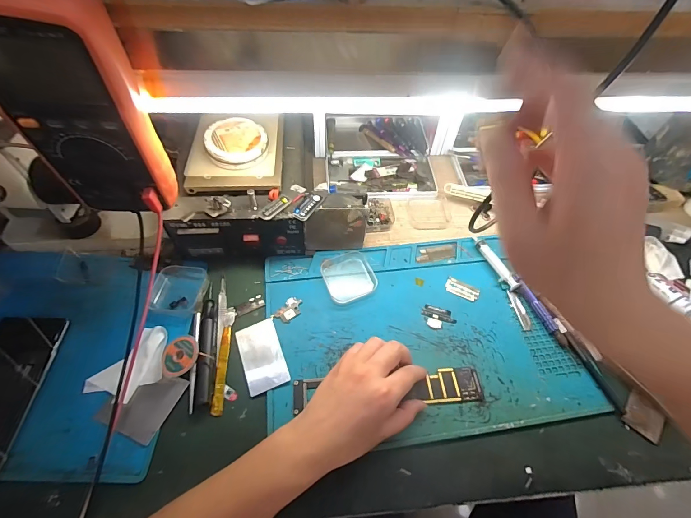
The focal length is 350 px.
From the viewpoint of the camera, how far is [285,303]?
1.402 feet

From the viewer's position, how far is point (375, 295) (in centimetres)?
43.9

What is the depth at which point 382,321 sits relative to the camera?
1.392 feet

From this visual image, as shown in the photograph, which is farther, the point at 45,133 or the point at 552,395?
the point at 552,395

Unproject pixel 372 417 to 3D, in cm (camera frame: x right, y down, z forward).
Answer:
(2.4, 14.0, 30.6)

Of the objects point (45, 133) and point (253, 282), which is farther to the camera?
point (253, 282)

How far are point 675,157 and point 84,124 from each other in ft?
2.474

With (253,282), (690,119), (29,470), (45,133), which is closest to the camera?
(45,133)

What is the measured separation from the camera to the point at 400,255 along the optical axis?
0.476 meters

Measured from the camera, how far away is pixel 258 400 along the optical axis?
368 millimetres

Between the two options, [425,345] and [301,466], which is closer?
[301,466]

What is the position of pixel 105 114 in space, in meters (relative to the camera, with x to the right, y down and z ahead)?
(-0.168, -0.101, 0.243)

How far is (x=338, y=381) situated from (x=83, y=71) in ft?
1.005

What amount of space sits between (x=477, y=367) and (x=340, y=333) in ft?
0.533

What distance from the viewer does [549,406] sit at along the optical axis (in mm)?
373

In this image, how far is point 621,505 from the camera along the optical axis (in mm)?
935

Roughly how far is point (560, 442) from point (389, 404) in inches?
7.58

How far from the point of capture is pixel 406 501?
1.070ft

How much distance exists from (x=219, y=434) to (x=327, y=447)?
127 millimetres

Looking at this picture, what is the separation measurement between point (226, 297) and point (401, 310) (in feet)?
0.719

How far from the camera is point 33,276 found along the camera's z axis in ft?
1.405

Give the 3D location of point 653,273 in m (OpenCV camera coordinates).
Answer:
(0.411, 0.020, 0.462)

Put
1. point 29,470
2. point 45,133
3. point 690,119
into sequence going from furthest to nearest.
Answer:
point 690,119
point 29,470
point 45,133
